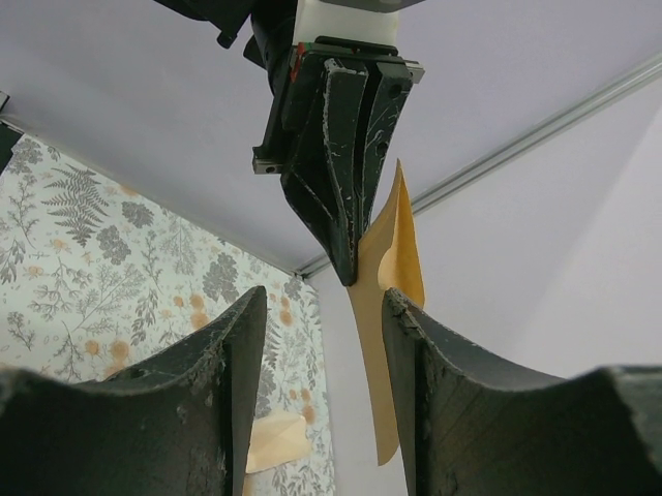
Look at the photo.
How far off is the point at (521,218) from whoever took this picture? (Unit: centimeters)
Approx. 79.3 centimeters.
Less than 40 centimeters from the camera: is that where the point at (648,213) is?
No.
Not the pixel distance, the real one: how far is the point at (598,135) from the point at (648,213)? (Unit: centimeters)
Approx. 19.2 centimeters.
